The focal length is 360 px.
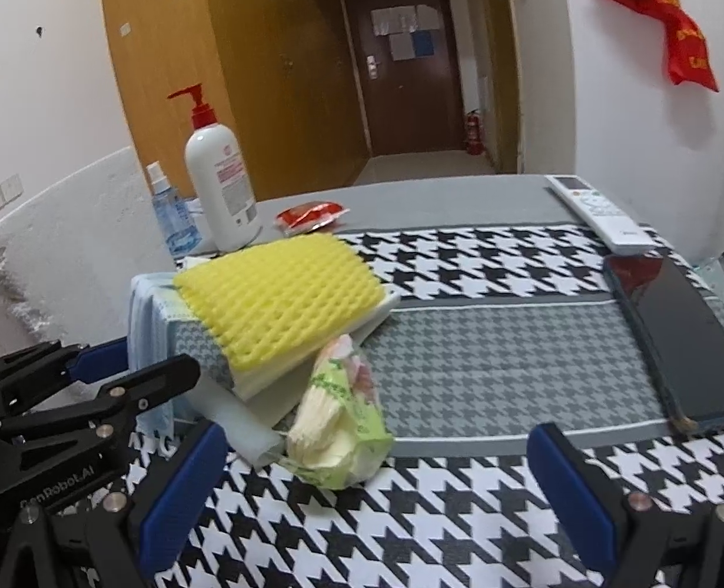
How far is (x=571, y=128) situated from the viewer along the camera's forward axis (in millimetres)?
1004

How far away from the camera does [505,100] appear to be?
2.180m

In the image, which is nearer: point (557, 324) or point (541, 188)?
point (557, 324)

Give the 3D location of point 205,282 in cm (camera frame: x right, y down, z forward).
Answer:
(-7.7, -0.7, 16.6)

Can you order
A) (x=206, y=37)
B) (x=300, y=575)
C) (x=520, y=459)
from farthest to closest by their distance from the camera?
(x=206, y=37), (x=520, y=459), (x=300, y=575)

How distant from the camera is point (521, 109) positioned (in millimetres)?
1645

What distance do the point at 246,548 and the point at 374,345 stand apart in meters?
0.141

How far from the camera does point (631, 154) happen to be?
3.099 feet

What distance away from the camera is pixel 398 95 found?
3.269 metres

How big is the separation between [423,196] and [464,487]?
35.3cm

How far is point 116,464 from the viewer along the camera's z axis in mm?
92

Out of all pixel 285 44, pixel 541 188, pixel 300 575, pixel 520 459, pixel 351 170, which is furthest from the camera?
pixel 351 170

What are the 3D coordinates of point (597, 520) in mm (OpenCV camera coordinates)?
(53, 50, 56)

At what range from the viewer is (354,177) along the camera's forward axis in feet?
9.926

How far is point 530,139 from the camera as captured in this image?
158.7 cm

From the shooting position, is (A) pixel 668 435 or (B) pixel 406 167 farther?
(B) pixel 406 167

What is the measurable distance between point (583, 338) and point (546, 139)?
4.869 ft

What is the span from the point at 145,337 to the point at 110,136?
1.659m

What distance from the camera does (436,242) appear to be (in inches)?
12.65

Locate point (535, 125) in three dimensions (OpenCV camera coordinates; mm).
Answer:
(813, -824, 1448)

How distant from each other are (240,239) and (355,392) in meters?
0.293

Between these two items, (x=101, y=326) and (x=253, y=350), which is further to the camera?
(x=101, y=326)
